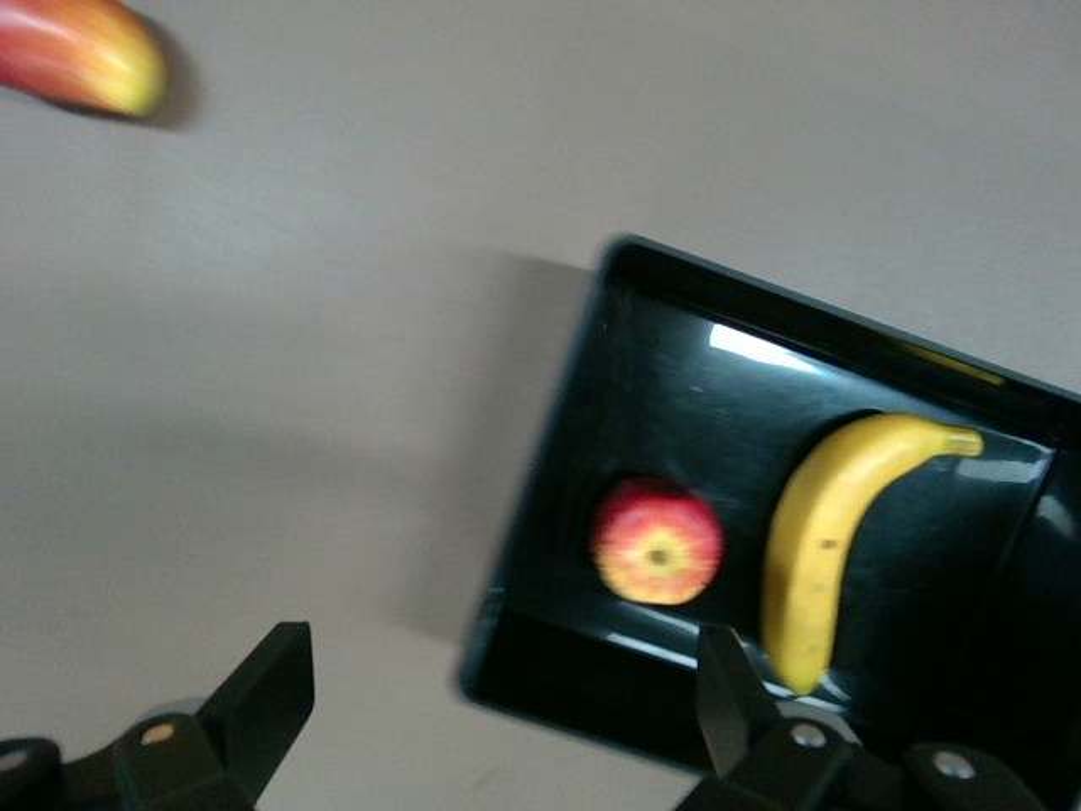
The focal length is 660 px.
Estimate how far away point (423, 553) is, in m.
0.417
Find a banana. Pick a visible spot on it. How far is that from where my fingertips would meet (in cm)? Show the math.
Where the fingertips would meet: at (504, 660), depth ≈ 16.4 cm
Banana: at (828, 497), depth ≈ 37.0 cm
Ahead = object depth - fingertip depth = 37.0 - 16.4 = 20.6 cm
Right of the fingertips ≈ 17.1 cm
Down from the fingertips ≈ -1.4 cm
Straight-line distance = √(ahead² + right² + down²) = √(20.6² + 17.1² + (-1.4)²) = 26.8 cm
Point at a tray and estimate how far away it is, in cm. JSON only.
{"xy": [706, 375], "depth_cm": 39.8}
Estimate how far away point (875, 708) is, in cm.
42.4
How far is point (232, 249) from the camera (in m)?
0.393
